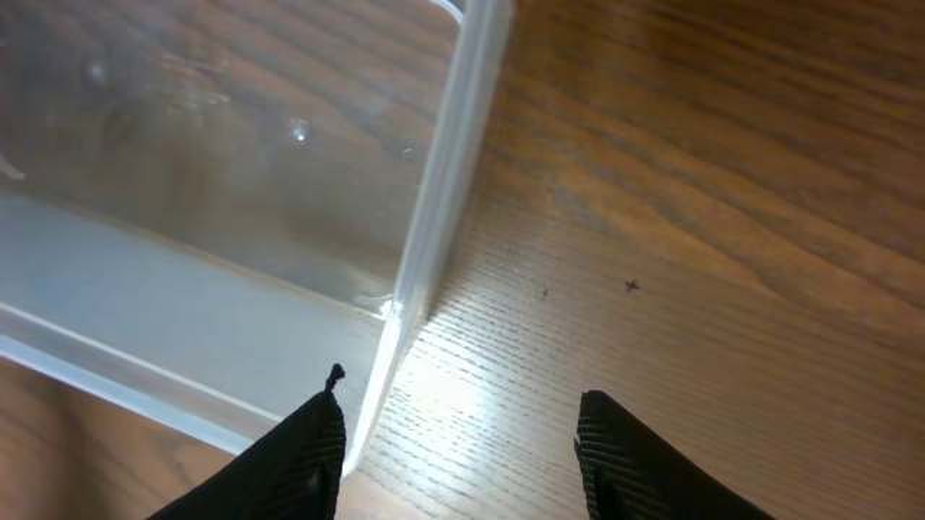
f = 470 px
Please give the horizontal and the vertical move that line up the jaws with the container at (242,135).
A) right: 11 centimeters; down: 3 centimeters
B) left: 11 centimeters; up: 3 centimeters
C) right: 11 centimeters; up: 3 centimeters
D) left: 11 centimeters; down: 3 centimeters
=> B
The container: still ahead of the fingertips after they advance 30 centimeters in the direction they face?
A) No
B) Yes
=> A
